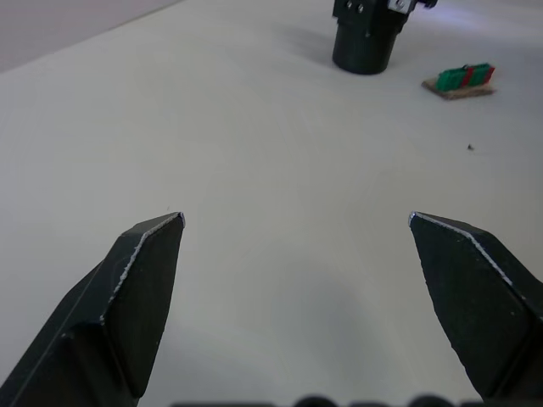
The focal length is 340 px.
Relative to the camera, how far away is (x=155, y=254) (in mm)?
77

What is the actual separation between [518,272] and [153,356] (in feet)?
0.26

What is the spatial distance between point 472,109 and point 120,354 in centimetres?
27.8

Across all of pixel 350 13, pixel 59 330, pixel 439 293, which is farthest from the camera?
pixel 350 13

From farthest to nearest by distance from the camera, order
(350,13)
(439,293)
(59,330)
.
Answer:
(350,13) > (439,293) > (59,330)

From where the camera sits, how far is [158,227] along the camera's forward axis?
0.08 m

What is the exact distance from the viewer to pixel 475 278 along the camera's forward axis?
7.2 centimetres

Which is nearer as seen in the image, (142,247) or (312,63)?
(142,247)

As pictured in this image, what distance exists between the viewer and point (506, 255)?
2.74 inches

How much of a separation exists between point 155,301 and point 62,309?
0.78 inches

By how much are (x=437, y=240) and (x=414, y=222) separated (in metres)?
0.01

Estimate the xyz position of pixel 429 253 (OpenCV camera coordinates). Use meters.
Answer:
(0.044, 0.014, 0.091)

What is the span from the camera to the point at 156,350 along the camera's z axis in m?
0.08

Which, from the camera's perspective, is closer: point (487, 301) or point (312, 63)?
point (487, 301)

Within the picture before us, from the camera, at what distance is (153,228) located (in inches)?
3.10

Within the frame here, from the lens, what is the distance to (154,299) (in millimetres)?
76

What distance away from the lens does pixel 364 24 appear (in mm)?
241

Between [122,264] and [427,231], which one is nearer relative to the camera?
[122,264]

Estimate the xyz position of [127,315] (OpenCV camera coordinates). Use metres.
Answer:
(-0.027, 0.022, 0.064)

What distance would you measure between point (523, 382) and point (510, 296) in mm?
15

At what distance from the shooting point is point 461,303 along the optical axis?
3.00 inches

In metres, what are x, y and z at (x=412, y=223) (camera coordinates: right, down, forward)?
(0.043, 0.006, 0.101)
